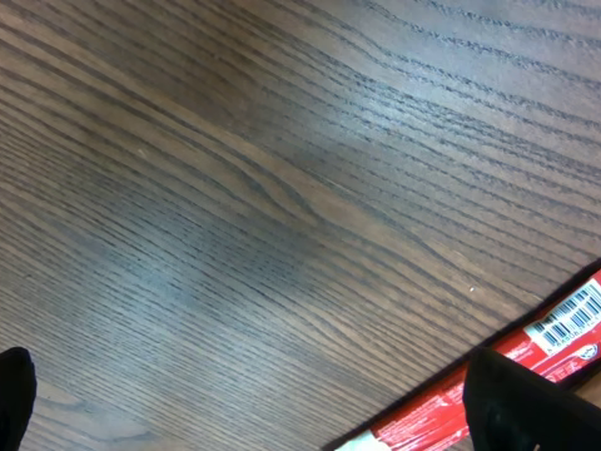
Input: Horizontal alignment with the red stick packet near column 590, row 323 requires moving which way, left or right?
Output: right
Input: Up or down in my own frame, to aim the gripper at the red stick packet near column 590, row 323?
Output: down
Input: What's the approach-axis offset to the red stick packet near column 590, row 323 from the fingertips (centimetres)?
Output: 5.9
